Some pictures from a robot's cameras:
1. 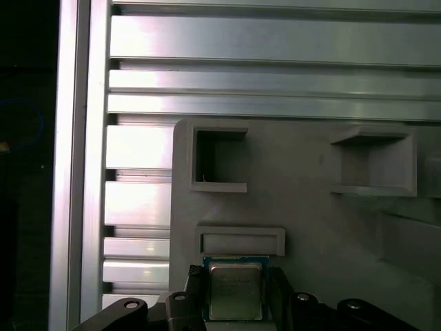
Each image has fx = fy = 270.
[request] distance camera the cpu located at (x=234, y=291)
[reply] 147 mm
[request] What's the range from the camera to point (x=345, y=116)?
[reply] 195 mm
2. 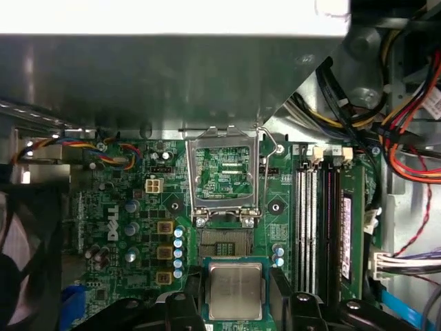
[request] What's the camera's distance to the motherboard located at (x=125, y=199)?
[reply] 204 mm
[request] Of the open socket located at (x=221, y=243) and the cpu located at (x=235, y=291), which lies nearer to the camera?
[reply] the cpu
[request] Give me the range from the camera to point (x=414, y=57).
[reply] 198 mm
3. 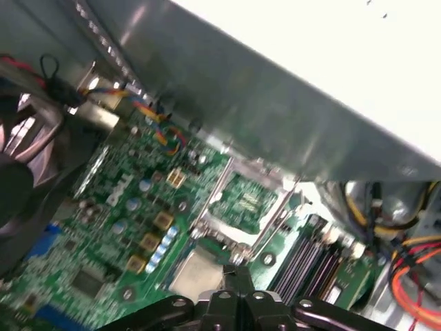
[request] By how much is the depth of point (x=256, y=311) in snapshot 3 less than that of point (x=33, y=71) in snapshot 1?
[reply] 944 mm
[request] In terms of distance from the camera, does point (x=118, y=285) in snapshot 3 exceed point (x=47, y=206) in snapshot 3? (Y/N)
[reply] Y
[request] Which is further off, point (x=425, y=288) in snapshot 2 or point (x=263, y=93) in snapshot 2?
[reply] point (x=425, y=288) in snapshot 2
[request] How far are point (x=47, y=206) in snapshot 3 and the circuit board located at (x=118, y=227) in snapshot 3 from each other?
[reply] 59 mm
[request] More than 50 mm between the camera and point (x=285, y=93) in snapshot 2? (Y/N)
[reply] Y
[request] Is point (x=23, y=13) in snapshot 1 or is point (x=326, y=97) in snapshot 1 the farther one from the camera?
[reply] point (x=23, y=13) in snapshot 1
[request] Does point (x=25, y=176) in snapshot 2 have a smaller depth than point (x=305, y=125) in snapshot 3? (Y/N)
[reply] N
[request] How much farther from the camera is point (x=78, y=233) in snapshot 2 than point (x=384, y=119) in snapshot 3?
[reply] 136 mm
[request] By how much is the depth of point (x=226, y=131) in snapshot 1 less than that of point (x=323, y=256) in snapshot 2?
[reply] 43 mm
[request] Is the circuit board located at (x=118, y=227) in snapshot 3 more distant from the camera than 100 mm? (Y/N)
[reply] Y
